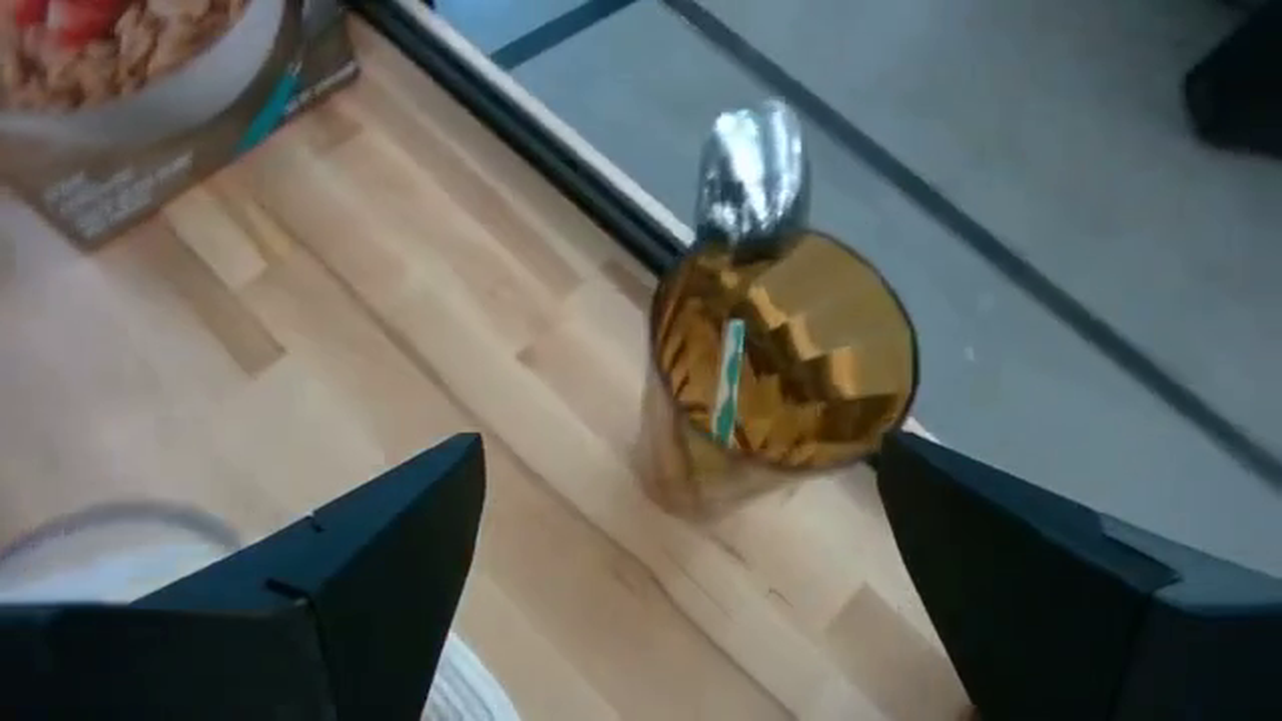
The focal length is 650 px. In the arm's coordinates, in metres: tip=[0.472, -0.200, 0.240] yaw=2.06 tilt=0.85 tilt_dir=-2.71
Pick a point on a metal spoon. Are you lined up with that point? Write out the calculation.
Metal spoon: pixel (752, 161)
Going straight down, the gripper lands at: (628, 625)
Error right in the image: about 0.029 m
Error up in the image: about 0.127 m
Image right, in the arm's axes = (cos(yaw), sin(yaw)) = (cos(2.06), sin(2.06)) = (-0.470, 0.883)
Image up, in the arm's axes = (-sin(yaw), cos(yaw)) = (-0.883, -0.470)
Move = error right * image right + error up * image up = 0.029 * (-0.470, 0.883) + 0.127 * (-0.883, -0.470) = (-0.126, -0.034) m
Target = tip + move = (0.472, -0.200) + (-0.126, -0.034) = (0.346, -0.234) m
Length of the move = sqrt((-0.126)^2 + (-0.034)^2) = 0.131 m
Lined up (within 0.02 m)? 0.131 >= 0.02, so no
